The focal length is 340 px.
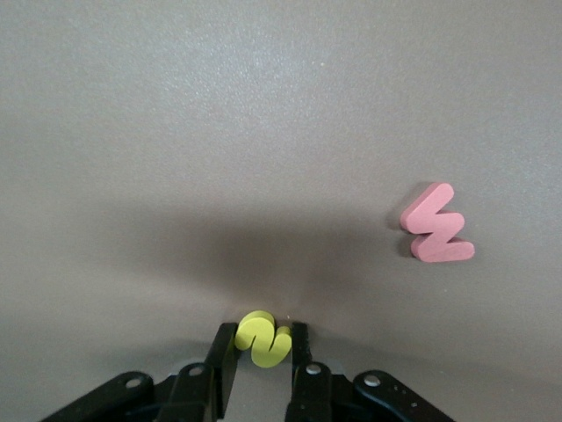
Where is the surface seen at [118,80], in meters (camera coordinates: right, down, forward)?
(-0.067, -0.054, 0.137)

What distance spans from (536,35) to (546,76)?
1.7 centimetres

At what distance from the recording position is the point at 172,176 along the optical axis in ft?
0.47

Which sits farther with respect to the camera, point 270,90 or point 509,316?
point 509,316

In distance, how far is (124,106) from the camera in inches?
5.46

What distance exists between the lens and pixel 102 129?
140mm

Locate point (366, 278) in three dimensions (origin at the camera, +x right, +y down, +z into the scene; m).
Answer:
(0.038, 0.029, 0.154)

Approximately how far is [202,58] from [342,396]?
135mm

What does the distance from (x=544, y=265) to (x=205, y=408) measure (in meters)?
0.16

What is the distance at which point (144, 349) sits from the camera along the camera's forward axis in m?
0.16

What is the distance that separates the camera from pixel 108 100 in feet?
0.45

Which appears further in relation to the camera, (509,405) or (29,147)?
(509,405)

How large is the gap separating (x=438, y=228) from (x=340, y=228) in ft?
0.13

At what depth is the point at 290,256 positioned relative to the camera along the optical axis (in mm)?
152

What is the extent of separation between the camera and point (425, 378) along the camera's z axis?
0.538ft

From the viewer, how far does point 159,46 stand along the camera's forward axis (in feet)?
0.44

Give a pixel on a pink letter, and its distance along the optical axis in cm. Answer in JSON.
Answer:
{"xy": [437, 225], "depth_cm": 14.1}
